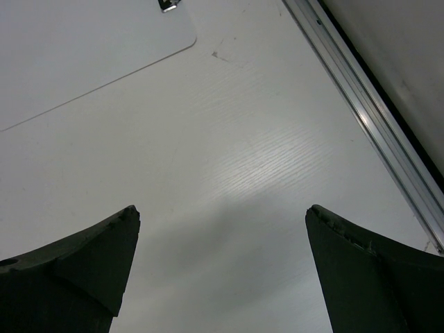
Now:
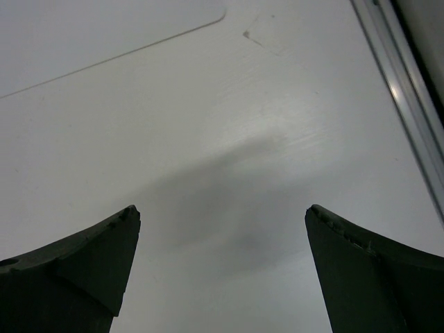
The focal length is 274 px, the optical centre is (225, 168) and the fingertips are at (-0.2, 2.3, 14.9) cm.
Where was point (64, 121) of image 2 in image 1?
[66, 142]
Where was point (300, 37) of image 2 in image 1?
[259, 52]
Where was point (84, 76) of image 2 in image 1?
[82, 103]
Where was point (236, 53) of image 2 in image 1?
[208, 69]
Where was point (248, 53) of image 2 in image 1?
[217, 68]
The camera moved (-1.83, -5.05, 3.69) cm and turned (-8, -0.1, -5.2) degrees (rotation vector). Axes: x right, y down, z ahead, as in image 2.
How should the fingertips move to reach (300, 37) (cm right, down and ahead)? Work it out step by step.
Same point in image 1: (259, 52)
Lens distortion: small
Corrected for the turn = (259, 52) rotated by (8, 0.1, 5.2) degrees = (275, 8)
Disparity in y = 8 - 37 = -29 px
Pixels from centre = 8 - 168 = -160 px
Depth = (focal length * move down - pixels from centre * move ahead) / disparity = (274 * (-5.05) - (-160) * 3.69) / (-29) = (-1383.7 - (-590.4)) / (-29) = -793.3 / (-29) = 27.4 cm
Right of the camera ~ 7.7 cm
Down from the camera ~ -13.3 cm
Offset = (right, down, depth) - fingertips = (7.7, -13.3, 27.4) - (-0.2, 2.3, 14.9) = (7.9, -15.6, 12.5) cm
Between the fingers? no
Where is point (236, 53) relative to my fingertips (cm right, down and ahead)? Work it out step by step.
Same point in image 1: (208, 69)
Lens distortion: small
Corrected for the turn = (208, 69) rotated by (8, 0.1, 5.2) degrees = (219, 22)
Disparity in y = 22 - 53 = -31 px
Pixels from centre = 22 - 168 = -146 px
Depth = (focal length * move down - pixels from centre * move ahead) / disparity = (274 * (-5.05) - (-146) * 3.69) / (-31) = (-1383.7 - (-538.74)) / (-31) = -844.96 / (-31) = 27.3 cm
Right of the camera = (x - centre x) * depth / focal length = (236 - 225) * 27.3 / 274 = 1.1 cm
Down from the camera = (y - centre y) * depth / focal length = (53 - 168) * 27.3 / 274 = -11.5 cm
Offset = (right, down, depth) - fingertips = (1.1, -11.5, 27.3) - (-0.2, 2.3, 14.9) = (1.3, -13.8, 12.4) cm
Between the fingers? no
